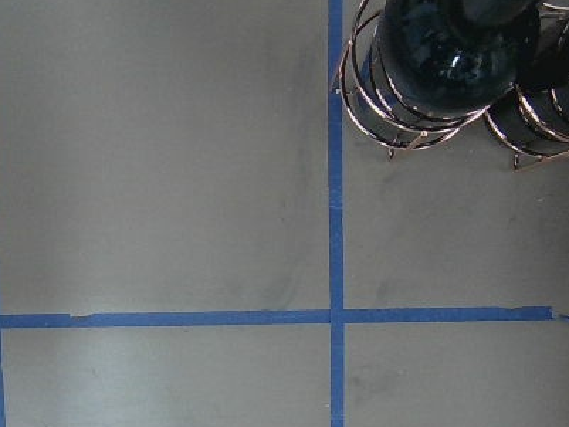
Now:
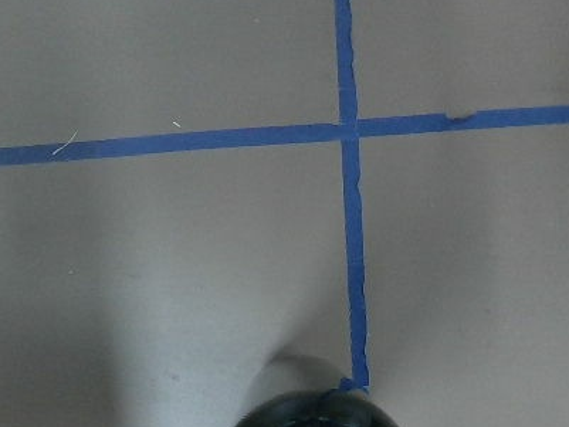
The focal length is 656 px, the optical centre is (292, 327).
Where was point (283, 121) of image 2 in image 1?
out of view
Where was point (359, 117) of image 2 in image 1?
[1, 313]
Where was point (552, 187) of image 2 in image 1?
[154, 374]
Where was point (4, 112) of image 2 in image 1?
out of view
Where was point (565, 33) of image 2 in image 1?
[161, 258]
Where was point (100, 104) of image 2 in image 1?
out of view
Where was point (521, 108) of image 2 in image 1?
[128, 312]
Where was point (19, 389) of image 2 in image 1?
out of view
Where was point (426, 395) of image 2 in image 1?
out of view
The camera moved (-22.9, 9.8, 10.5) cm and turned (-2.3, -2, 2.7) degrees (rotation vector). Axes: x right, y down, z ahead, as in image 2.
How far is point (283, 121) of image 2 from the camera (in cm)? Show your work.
Same point in image 1: out of view, so can't triangulate
Depth ~ 36.8 cm
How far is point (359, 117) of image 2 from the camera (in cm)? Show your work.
Same point in image 1: (1, 313)
Lens distortion: small
With the camera's turn undone = (1, 313) rotated by (2.3, 2, -2.7) degrees = (27, 300)
Disparity in x = 27 - 359 = -332 px
Pixels from centre = 27 - 292 = -265 px
Depth = (focal length * move right - pixels from centre * move ahead) / disparity = (656 * (-22.9) - (-265) * 10.5) / (-332) = (-15022.4 - (-2782.5)) / (-332) = -12239.9 / (-332) = 36.9 cm
